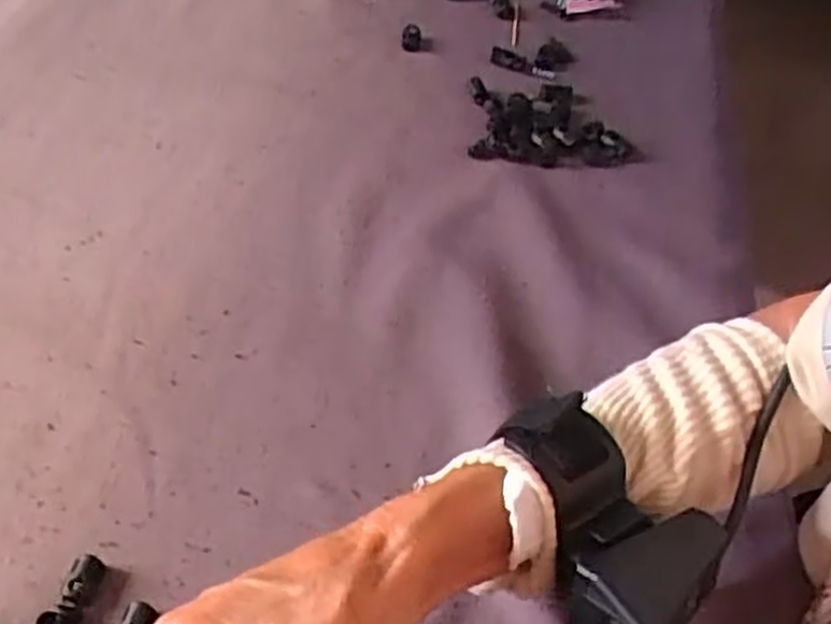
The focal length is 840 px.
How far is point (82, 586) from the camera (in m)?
0.36
